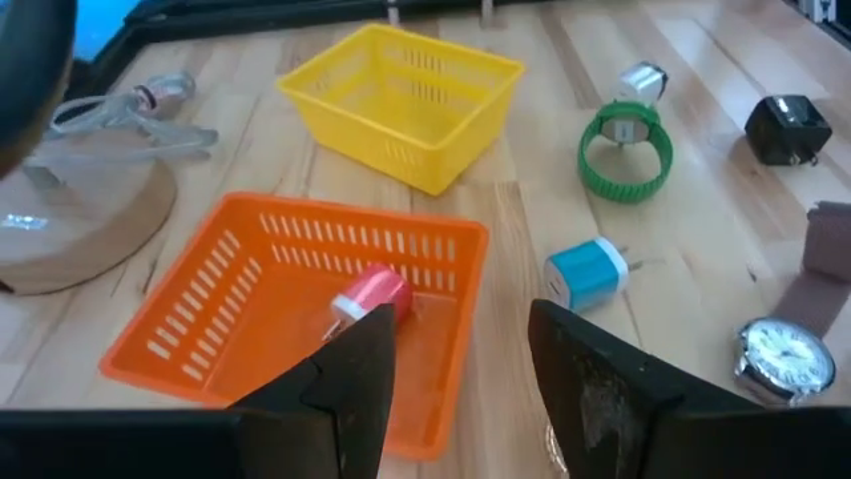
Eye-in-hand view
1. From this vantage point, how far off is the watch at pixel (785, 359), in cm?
Roughly 20.3cm.
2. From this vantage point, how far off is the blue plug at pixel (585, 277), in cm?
Roughly 22.7cm.
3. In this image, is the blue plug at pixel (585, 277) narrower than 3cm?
no
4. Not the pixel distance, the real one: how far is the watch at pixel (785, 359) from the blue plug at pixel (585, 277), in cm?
About 9.8cm.
